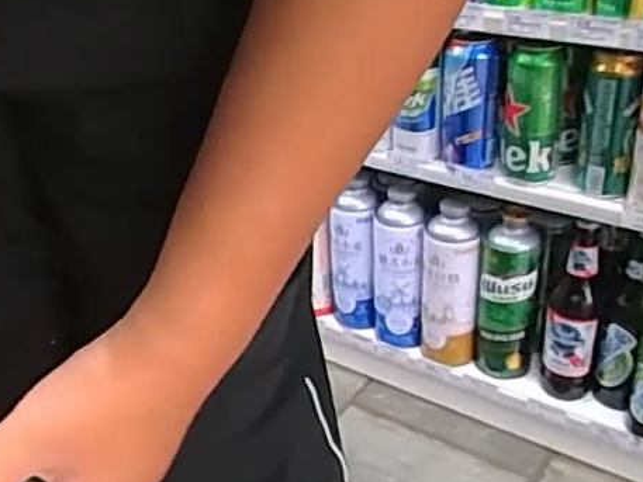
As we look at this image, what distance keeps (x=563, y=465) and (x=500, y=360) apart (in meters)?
0.18

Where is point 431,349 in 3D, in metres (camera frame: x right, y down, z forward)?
(0.159, 0.158, 1.166)

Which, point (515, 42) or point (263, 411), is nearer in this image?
point (263, 411)

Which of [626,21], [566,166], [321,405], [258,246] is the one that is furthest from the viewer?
[566,166]

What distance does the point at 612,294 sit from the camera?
101.4 cm

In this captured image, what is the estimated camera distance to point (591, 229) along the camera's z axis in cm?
99.4

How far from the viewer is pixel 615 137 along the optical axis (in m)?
0.89

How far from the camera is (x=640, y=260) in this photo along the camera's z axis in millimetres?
964

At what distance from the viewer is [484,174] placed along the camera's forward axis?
994 millimetres

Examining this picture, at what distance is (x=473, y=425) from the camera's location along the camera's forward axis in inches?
47.92

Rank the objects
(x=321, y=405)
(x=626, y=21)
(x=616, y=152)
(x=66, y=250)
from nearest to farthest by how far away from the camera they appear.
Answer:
(x=66, y=250), (x=321, y=405), (x=626, y=21), (x=616, y=152)

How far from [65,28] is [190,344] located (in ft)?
0.55

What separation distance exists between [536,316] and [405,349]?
0.641 ft

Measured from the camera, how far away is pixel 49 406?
32.6cm

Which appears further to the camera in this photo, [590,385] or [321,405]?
[590,385]

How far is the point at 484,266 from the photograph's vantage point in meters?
1.06

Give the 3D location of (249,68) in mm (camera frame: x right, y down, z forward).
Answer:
(-30, -71, 334)

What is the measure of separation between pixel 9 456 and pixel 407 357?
90.9 cm

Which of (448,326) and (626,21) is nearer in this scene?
(626,21)

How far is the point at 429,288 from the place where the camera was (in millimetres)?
1121

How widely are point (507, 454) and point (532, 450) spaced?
0.04m

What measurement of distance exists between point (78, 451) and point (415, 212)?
0.81m

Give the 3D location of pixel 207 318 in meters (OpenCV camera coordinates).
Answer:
(-0.048, 0.032, 0.334)
